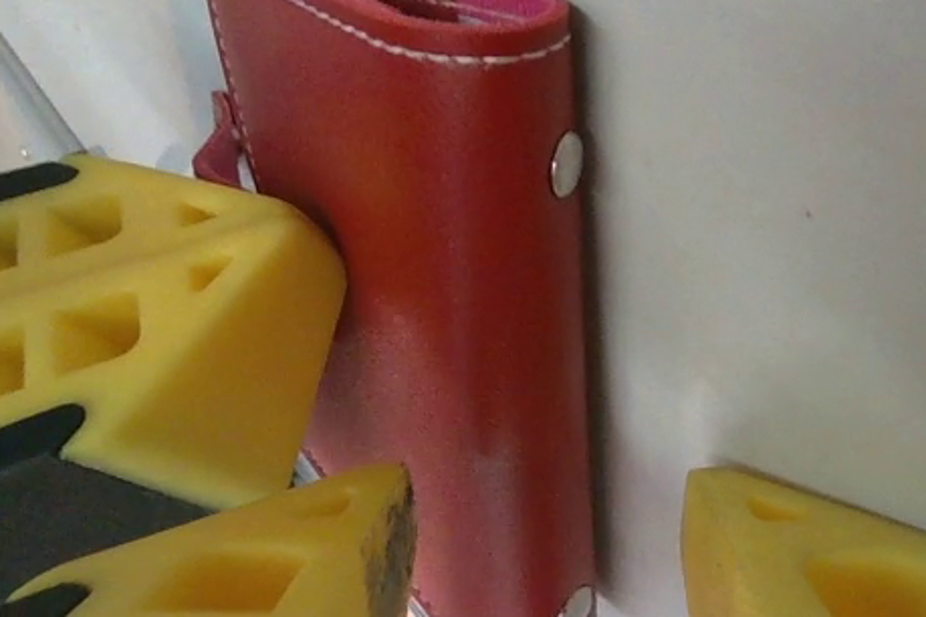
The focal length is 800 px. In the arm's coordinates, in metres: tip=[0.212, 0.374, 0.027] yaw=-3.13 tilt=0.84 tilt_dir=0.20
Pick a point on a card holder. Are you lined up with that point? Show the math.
Card holder: at (465, 341)
Where the gripper would land if it went straight down: (635, 434)
Offset right in the image ≈ -0.013 m
Offset up in the image ≈ 0.018 m
Image right, in the arm's axes = (cos(yaw), sin(yaw)) = (cos(-3.13), sin(-3.13)) = (-1.000, -0.012)
Image up, in the arm's axes = (-sin(yaw), cos(yaw)) = (0.012, -1.000)
Move = offset right × image right + offset up × image up = -0.013 × (-1.000, -0.012) + 0.018 × (0.012, -1.000) = (0.013, -0.018) m
Target = tip + move = (0.212, 0.374) + (0.013, -0.018) = (0.225, 0.356) m
Distance to move = √(0.013² + (-0.018)²) = 0.022 m
Lined up (within 0.02 m)? 0.022 ≥ 0.02, so no
